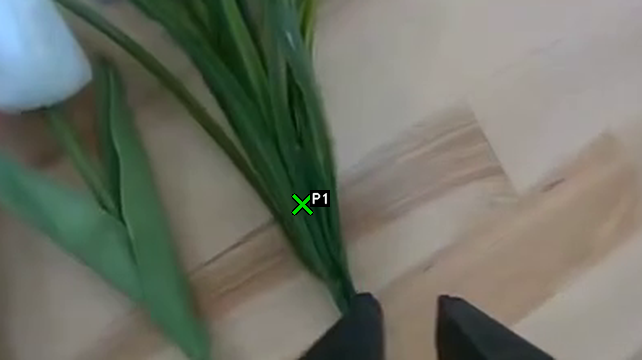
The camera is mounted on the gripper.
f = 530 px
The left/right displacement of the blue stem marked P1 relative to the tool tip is 2.9 cm to the left.
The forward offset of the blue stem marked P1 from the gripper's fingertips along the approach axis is 6.1 cm.
